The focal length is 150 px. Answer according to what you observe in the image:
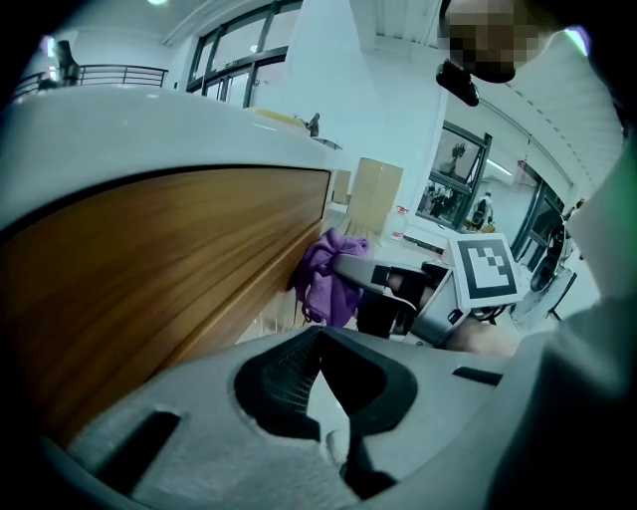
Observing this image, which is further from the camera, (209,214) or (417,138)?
(417,138)

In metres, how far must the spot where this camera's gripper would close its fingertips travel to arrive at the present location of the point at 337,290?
0.066

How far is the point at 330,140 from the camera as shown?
1339 mm

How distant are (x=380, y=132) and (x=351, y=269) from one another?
232.9cm

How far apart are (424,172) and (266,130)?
2.408 m

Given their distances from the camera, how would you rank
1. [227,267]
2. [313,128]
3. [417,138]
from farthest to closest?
[417,138] → [313,128] → [227,267]

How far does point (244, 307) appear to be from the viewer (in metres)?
0.103

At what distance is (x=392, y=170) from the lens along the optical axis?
1779 mm

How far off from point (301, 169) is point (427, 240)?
2.507m

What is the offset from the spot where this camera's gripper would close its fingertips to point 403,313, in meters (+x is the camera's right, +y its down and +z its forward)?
(0.076, 0.008, 0.018)

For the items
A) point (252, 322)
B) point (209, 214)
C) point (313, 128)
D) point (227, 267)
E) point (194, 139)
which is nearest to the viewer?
point (194, 139)

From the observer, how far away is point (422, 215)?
81.58 inches

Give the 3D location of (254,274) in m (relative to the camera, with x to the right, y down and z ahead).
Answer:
(-0.048, 0.018, 0.108)

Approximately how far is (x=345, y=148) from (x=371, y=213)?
3.303 ft

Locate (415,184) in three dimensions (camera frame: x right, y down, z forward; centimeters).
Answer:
(136.9, -91.6, 177.0)

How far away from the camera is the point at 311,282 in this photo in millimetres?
181

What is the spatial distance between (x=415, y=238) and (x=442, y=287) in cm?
238.9

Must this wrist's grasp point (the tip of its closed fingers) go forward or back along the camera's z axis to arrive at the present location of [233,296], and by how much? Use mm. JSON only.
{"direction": "back", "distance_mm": 20}

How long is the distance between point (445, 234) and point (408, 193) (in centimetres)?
87.1

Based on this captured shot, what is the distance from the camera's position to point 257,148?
6.4cm

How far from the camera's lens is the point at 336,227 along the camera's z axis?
156.6cm

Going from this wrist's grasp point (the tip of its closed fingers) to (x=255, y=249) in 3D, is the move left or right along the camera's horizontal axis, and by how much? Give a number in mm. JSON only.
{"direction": "left", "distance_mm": 51}

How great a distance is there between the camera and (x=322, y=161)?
14.8 cm

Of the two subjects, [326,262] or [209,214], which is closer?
[209,214]

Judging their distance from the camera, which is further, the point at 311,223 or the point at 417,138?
the point at 417,138

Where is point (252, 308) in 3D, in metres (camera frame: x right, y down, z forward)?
(-0.054, 0.048, 0.115)

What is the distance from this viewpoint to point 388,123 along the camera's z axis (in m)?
1.534
